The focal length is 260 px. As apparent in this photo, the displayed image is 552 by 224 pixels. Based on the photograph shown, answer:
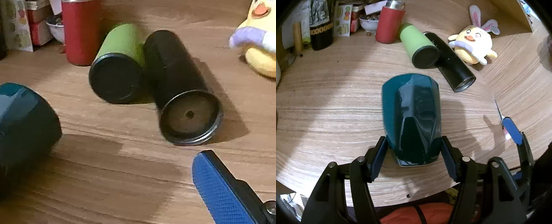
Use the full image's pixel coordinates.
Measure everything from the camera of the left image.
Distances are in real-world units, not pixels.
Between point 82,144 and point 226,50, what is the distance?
14.30 inches

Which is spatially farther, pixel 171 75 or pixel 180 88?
pixel 171 75

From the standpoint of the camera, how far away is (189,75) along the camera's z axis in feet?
0.836

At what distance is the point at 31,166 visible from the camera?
19.2 centimetres

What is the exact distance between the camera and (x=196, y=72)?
264 millimetres

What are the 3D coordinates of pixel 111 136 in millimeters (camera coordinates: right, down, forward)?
(-27, 26, 266)

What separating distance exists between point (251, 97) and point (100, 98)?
0.211 meters

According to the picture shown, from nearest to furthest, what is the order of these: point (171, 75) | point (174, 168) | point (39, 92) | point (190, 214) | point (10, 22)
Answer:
1. point (190, 214)
2. point (174, 168)
3. point (171, 75)
4. point (39, 92)
5. point (10, 22)

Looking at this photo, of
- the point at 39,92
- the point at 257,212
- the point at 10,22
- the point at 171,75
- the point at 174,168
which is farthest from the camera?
the point at 10,22

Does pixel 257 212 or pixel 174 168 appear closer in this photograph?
pixel 257 212

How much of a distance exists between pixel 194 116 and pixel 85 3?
237 millimetres

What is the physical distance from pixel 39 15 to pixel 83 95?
0.223 meters

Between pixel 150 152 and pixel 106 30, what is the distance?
361 mm

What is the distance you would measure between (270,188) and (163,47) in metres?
0.210

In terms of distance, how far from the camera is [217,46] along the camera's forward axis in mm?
489

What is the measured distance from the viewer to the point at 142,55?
0.330 metres

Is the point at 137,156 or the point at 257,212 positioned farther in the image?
the point at 137,156

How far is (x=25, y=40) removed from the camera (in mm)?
452

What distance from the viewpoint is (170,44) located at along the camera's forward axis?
32.7 cm

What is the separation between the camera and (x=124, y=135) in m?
0.269

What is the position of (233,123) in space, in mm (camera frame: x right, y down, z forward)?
(114, 16, 291)

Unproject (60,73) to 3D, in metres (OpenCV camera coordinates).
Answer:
(-0.121, -0.060, 0.387)

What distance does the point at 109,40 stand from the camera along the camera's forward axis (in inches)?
13.56
